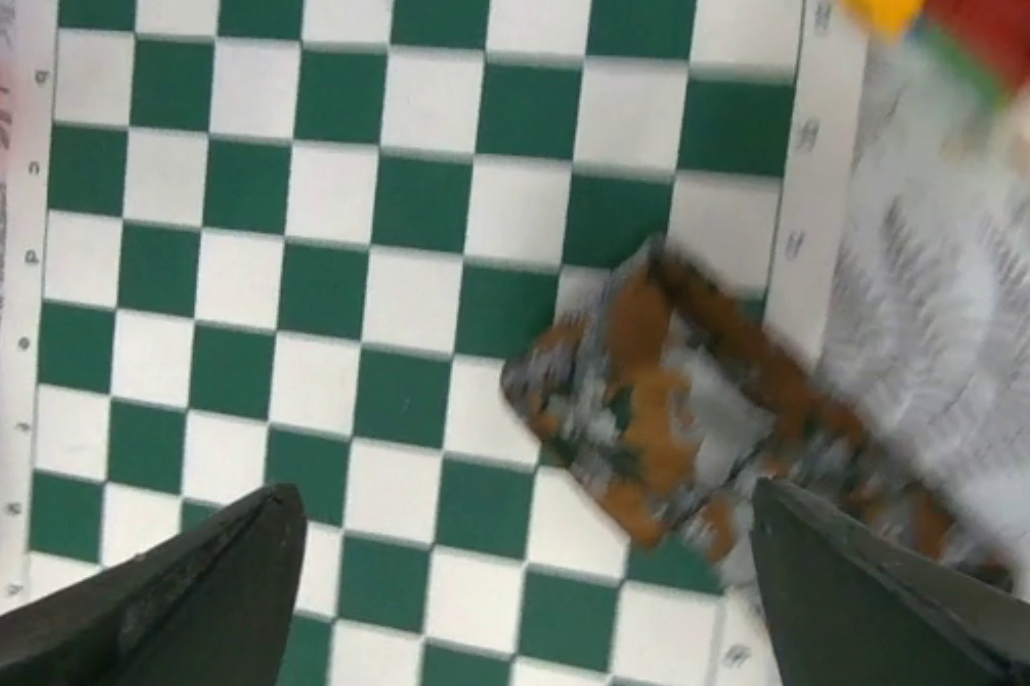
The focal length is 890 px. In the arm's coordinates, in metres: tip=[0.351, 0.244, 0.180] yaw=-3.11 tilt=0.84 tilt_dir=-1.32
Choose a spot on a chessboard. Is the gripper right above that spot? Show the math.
Chessboard: at (373, 115)
Spot straight below the gripper: (626, 430)
Gap right in the picture ≈ -0.104 m
Gap up in the picture ≈ 0.112 m
Picture right, in the arm's axes = (cos(yaw), sin(yaw)) = (cos(-3.11), sin(-3.11)) = (-1.000, -0.032)
Picture up, in the arm's axes = (-sin(yaw), cos(yaw)) = (0.032, -1.000)
Move = gap right × picture right + gap up × picture up = -0.104 × (-1.000, -0.032) + 0.112 × (0.032, -1.000) = (0.108, -0.109) m
Goal = tip + move = (0.351, 0.244) + (0.108, -0.109) = (0.459, 0.135) m
Distance to move = √(0.108² + (-0.109)²) = 0.153 m
Lined up (within 0.02 m)? 0.153 ≥ 0.02, so no
